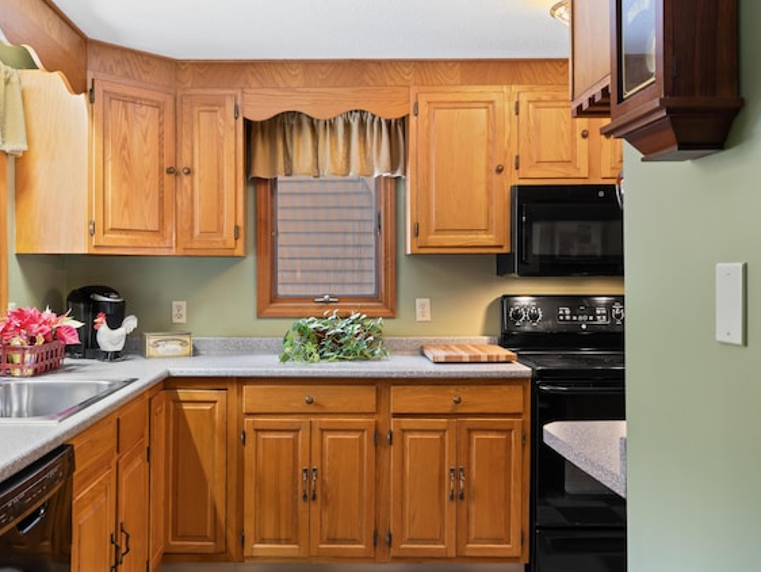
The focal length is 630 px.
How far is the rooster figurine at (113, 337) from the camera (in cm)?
284.2
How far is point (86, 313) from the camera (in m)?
2.947
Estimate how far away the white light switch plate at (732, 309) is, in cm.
77.1
